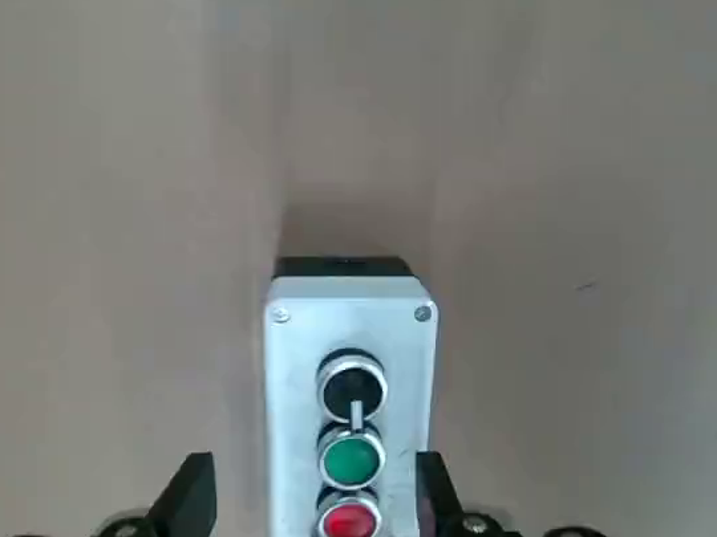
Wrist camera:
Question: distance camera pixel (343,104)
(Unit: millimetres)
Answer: 247 millimetres

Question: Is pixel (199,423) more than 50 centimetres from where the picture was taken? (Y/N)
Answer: N

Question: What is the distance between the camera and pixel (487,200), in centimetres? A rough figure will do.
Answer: 27 centimetres

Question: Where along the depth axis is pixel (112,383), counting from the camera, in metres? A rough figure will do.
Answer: 0.27 metres

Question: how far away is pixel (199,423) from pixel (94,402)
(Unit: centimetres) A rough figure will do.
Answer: 6 centimetres

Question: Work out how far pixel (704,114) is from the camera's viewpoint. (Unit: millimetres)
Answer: 267 millimetres

